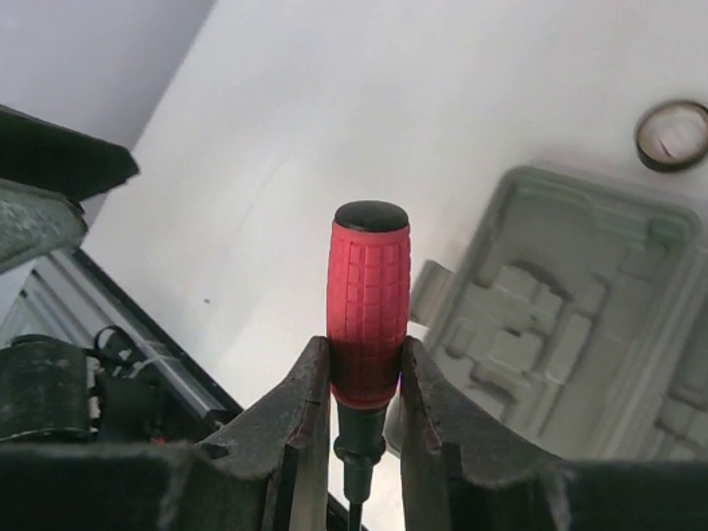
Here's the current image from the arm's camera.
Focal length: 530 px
Input: is the spot at pixel (46, 163) more distant from the lens than the spot at pixel (660, 328)
Output: No
Input: Is the separation between the spot at pixel (90, 195) and the camera under 50 cm?
Output: Yes
Input: Which is the closer of the two, the spot at pixel (433, 53) or the spot at pixel (54, 330)?
Output: spot at pixel (433, 53)
Input: If you measured straight from the spot at pixel (276, 262) to the spot at pixel (54, 330) with a ruler, what would you get (centimetres)? Digits only.
Output: 33
Input: hey which is further back, the spot at pixel (276, 262) or the spot at pixel (190, 45)
Output: spot at pixel (190, 45)
Input: How far are the spot at pixel (90, 195) and the spot at pixel (46, 163) from each other (centimetres)? Digits only.
Output: 2
Input: The spot at pixel (660, 328) and the spot at pixel (190, 45): distance (centimetres)? Digits only.
Output: 64
